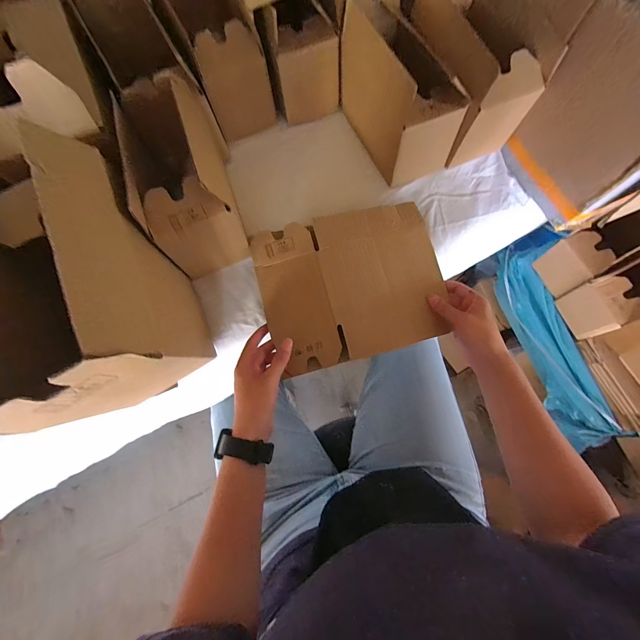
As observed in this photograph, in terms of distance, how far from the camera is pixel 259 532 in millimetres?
330

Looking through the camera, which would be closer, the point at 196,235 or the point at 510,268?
the point at 196,235

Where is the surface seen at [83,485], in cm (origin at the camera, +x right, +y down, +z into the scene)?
(-73.2, 51.3, 95.1)

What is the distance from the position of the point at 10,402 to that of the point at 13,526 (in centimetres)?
118.7

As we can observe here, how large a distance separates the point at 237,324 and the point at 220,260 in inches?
3.77

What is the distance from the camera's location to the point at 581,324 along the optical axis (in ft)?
2.070

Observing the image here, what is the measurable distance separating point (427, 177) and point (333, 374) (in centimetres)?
69.1

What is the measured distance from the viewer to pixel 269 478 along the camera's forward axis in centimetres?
48.2

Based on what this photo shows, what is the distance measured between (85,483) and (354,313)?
1.074 m

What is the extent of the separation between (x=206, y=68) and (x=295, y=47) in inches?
5.01

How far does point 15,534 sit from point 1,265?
3.774ft

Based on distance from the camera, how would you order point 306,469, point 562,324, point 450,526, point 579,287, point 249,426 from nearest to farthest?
point 450,526 → point 249,426 → point 306,469 → point 579,287 → point 562,324

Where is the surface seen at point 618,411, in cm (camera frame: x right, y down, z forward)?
(60.6, 18.5, 62.3)

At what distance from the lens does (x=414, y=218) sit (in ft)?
1.506

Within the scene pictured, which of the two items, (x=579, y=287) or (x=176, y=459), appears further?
(x=176, y=459)

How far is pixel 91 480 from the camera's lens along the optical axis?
3.140 ft

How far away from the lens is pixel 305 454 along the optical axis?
0.525 metres

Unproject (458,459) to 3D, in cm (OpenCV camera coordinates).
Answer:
(21.8, 22.0, 48.5)

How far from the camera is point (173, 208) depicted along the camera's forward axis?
0.346 m

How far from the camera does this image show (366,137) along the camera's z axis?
47.6cm

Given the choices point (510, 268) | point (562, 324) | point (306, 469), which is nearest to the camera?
point (306, 469)

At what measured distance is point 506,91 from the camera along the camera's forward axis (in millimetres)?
421

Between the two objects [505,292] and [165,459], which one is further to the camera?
[165,459]
